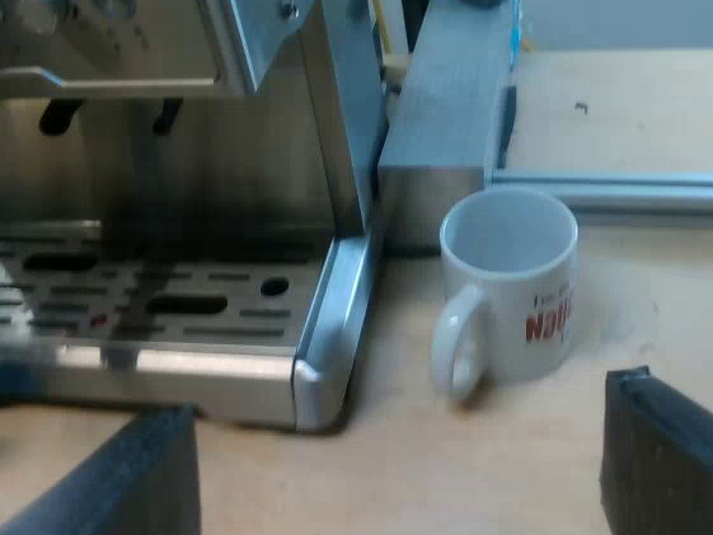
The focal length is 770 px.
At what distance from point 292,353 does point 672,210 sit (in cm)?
30.6

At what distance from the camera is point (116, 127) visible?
1.729 ft

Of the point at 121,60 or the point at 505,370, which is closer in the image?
the point at 121,60

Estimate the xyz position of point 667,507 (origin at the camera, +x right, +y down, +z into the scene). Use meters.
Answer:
(0.037, 0.028, 0.091)

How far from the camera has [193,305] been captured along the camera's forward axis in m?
0.513

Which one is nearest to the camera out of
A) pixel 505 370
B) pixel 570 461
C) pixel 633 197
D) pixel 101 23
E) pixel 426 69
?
pixel 101 23

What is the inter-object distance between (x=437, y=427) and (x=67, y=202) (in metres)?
0.318

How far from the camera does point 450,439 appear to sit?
0.473m

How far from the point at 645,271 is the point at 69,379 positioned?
0.397 m

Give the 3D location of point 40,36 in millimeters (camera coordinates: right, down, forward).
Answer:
(-141, -103, 354)

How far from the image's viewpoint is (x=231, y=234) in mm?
557

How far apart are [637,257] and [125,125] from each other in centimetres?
37.1

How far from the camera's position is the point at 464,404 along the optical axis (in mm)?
490

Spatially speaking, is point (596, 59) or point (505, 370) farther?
point (596, 59)

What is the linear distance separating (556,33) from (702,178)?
819 mm

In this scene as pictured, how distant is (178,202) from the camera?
1.839 feet

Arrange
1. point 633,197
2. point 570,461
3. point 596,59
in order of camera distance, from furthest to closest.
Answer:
point 596,59
point 633,197
point 570,461

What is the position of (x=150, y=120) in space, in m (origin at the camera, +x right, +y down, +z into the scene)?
(-0.135, -0.097, 0.518)

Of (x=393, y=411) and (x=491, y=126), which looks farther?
(x=491, y=126)

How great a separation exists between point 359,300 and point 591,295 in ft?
0.546

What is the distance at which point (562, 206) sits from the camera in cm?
47.0

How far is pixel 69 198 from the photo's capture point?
578mm

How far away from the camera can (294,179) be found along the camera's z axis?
1.730 feet
